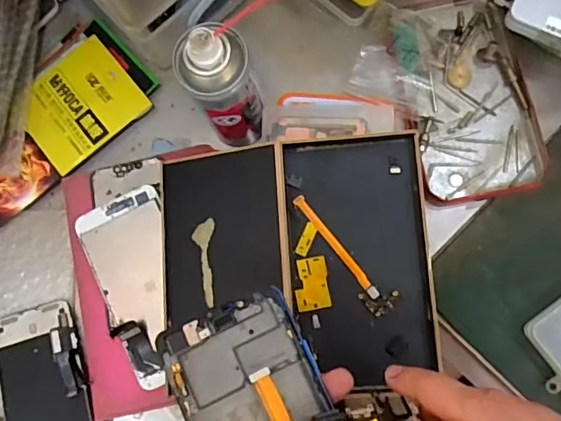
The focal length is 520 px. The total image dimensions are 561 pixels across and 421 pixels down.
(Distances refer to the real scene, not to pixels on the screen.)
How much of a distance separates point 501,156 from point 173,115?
0.958ft

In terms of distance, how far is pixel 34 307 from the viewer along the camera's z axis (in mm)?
442

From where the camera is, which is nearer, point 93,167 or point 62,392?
point 62,392

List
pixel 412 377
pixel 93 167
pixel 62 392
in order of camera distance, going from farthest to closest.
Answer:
pixel 93 167 > pixel 62 392 > pixel 412 377

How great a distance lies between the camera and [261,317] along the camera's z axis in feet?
0.944

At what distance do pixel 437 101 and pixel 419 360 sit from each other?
220mm

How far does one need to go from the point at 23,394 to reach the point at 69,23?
0.336 meters

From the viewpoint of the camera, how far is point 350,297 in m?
0.387

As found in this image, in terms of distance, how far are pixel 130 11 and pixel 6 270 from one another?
0.245 metres

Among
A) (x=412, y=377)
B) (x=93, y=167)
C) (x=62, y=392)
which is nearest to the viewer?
(x=412, y=377)

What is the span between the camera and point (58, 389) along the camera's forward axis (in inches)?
16.52

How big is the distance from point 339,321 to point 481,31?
0.285 metres

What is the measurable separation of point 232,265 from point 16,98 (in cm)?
25.4

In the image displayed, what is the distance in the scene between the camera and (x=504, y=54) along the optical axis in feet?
1.473

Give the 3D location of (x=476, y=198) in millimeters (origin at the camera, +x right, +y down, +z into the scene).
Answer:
(165, -10, 434)

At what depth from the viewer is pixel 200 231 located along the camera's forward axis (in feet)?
1.327

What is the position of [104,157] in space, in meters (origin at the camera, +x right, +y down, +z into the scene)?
(-0.159, -0.048, 0.465)

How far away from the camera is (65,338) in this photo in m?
0.435

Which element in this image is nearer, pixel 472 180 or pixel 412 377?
pixel 412 377

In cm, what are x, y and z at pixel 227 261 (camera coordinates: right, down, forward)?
(-4.1, 4.0, 40.1)

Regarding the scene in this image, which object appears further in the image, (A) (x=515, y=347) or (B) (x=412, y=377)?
(A) (x=515, y=347)

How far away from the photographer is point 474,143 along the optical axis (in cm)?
44.2

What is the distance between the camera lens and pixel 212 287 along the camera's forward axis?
0.398 metres
